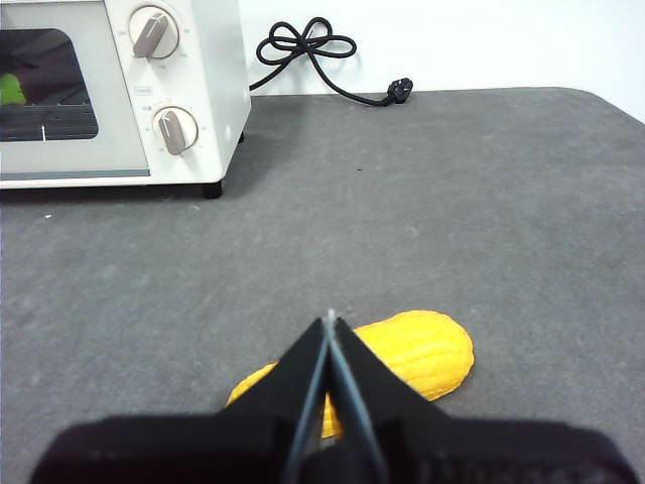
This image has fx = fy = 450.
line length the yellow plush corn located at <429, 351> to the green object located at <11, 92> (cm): 38.2
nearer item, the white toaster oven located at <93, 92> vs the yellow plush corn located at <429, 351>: yellow plush corn
